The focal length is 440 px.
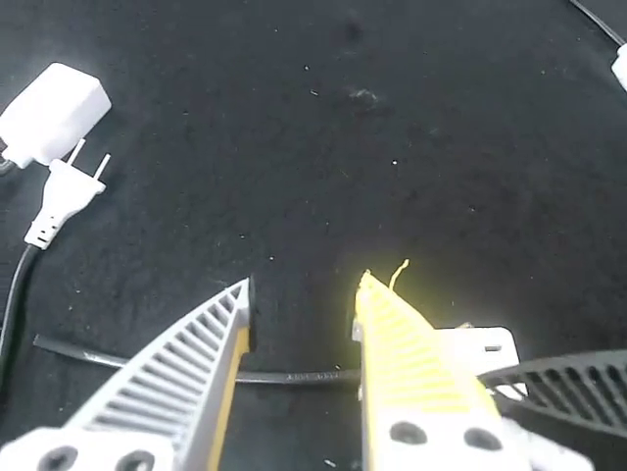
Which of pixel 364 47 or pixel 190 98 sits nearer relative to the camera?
pixel 190 98

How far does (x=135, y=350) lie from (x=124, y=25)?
0.212 meters

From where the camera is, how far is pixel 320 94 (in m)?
0.255

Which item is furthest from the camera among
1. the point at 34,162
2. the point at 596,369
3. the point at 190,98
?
the point at 190,98

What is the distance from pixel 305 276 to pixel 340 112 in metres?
0.102

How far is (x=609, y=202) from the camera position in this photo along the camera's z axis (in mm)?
219

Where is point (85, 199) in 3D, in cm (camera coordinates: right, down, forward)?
(-9.8, -1.4, 20.3)

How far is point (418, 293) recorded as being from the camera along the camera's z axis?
7.56 inches

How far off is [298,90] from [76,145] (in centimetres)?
12.1

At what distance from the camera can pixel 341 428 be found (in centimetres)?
16.5

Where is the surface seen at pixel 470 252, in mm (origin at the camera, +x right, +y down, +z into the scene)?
(77, 10, 203)

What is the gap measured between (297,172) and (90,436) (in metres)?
0.169

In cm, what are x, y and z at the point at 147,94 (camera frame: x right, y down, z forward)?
(-8.7, -7.6, 25.2)

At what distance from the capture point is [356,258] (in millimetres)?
201

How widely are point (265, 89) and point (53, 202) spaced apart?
4.96 inches

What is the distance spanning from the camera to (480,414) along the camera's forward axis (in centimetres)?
7.7

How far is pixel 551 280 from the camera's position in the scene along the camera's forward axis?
0.644 ft

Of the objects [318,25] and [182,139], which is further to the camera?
[318,25]

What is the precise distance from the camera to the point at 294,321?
185 millimetres

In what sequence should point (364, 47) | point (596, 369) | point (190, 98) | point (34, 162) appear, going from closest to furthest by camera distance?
point (596, 369) → point (34, 162) → point (190, 98) → point (364, 47)

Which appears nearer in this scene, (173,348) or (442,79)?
(173,348)

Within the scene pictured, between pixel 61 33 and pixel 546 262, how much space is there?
0.303 m

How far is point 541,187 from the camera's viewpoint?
0.731 ft
